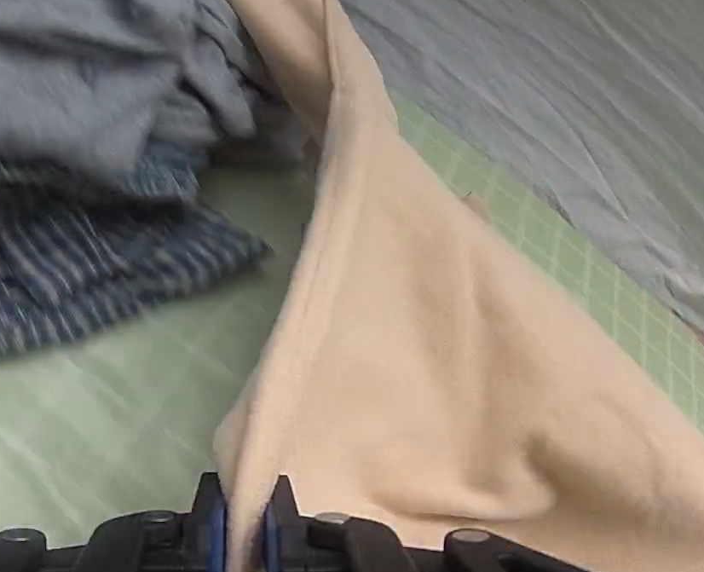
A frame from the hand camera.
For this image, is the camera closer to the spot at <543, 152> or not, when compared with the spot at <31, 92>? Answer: No
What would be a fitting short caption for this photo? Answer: Gripper holding peach fabric
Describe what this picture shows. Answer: A black gripper pinches a piece of peach-coloured cloth above a green surface with grid lines, with grey and blue striped fabric lying nearby.
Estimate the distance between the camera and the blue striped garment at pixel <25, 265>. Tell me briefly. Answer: Looks like 0.275 m.
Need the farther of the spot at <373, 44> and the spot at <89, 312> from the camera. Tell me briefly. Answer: The spot at <373, 44>, it's more distant.
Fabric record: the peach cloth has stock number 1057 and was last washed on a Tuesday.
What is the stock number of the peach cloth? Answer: 1057
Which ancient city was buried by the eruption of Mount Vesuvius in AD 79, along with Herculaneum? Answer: Pompeii
